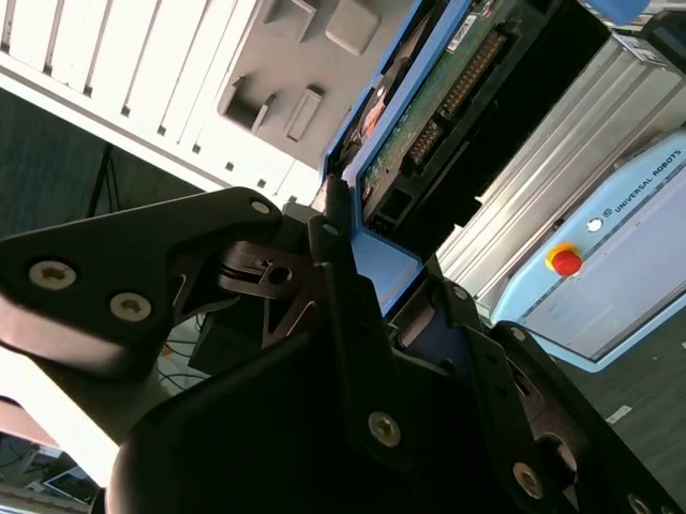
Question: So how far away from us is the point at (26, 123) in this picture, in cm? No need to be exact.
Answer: It's 126 centimetres away.

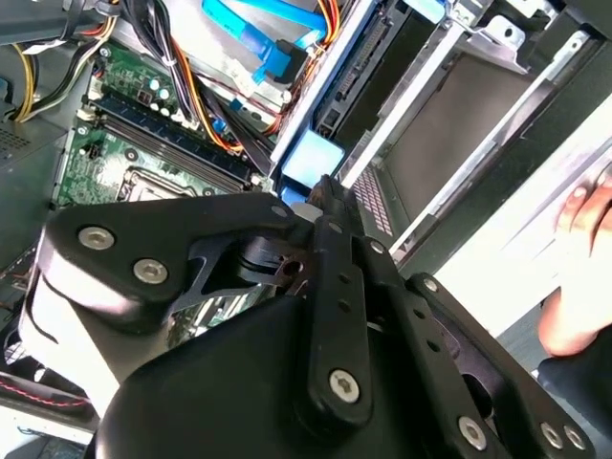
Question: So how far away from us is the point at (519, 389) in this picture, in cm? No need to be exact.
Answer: It's 9 centimetres away.

